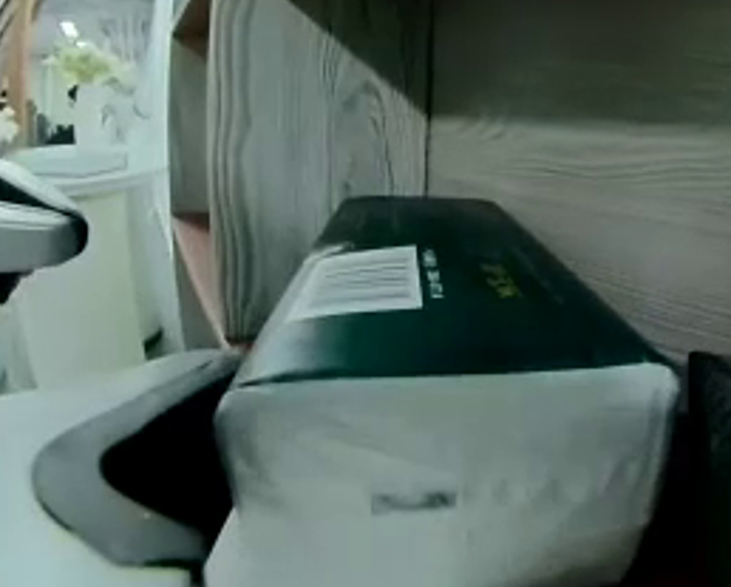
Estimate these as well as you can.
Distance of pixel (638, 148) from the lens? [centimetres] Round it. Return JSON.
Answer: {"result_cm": 14}
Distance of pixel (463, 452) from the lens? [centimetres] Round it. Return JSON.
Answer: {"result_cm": 8}
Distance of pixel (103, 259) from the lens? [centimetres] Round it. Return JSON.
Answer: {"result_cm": 99}
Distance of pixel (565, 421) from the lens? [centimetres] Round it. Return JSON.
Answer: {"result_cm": 8}
